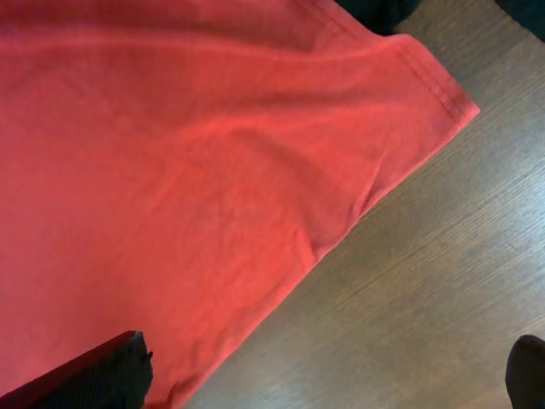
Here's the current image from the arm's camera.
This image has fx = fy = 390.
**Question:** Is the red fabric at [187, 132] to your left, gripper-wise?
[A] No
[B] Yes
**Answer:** B

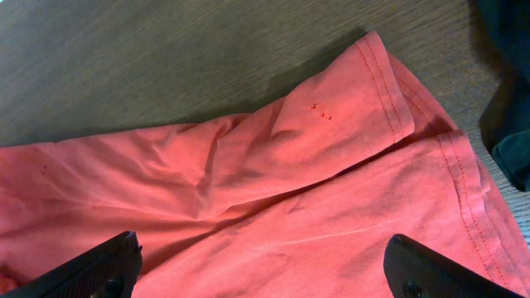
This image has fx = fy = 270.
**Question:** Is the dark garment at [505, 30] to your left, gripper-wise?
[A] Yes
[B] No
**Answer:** B

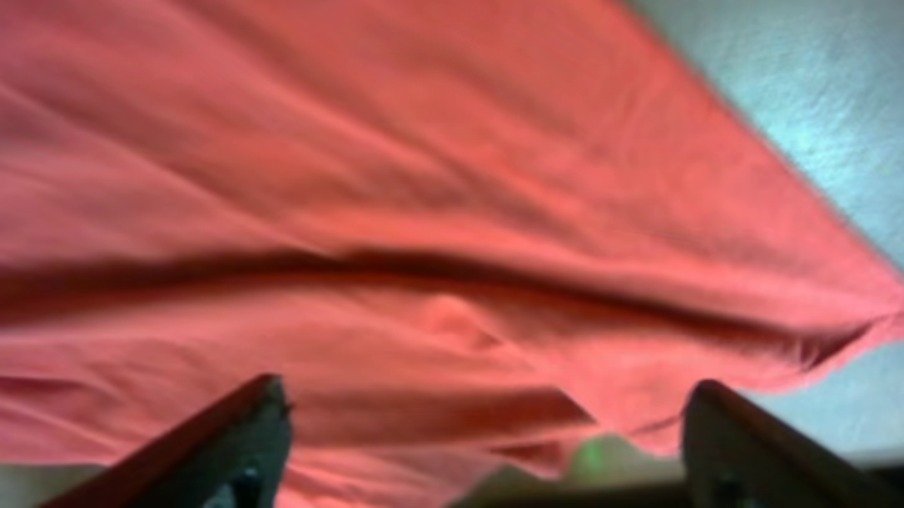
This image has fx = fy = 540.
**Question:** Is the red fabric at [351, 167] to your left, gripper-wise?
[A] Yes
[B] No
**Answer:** A

